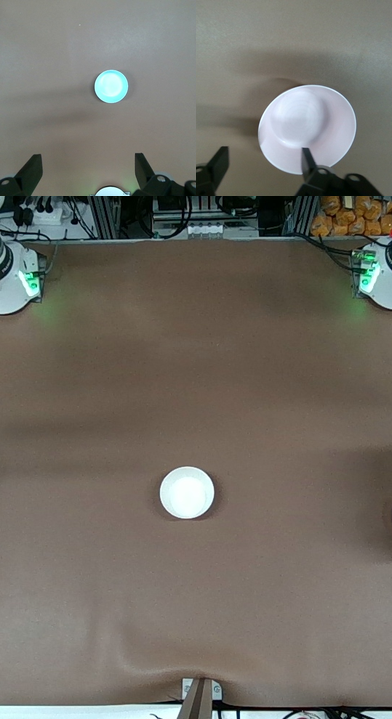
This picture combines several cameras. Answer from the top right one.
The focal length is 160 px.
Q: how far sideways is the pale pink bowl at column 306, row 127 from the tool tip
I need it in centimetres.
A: It's 5.6cm right.
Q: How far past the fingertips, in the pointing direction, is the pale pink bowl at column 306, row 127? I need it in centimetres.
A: Around 6.8cm to go.
